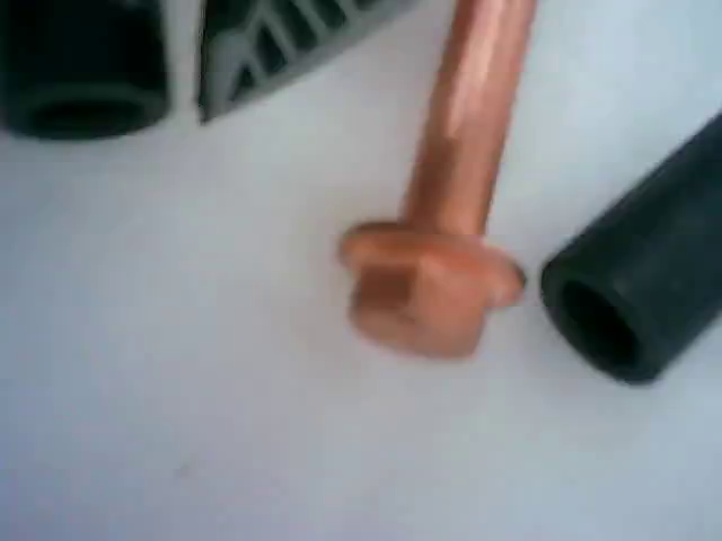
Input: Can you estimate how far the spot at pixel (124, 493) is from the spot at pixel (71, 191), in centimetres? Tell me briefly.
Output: The distance from the spot at pixel (71, 191) to the spot at pixel (124, 493) is 10.0 cm.
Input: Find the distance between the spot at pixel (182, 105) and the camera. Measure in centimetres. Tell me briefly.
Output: In camera coordinates, the spot at pixel (182, 105) has a depth of 15.1 cm.
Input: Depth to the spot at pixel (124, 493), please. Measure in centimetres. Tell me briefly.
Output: Along the camera's viewing axis, the spot at pixel (124, 493) is 17.0 cm out.
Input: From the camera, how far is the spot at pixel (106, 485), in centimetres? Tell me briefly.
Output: The spot at pixel (106, 485) has a depth from the camera of 17.0 cm.
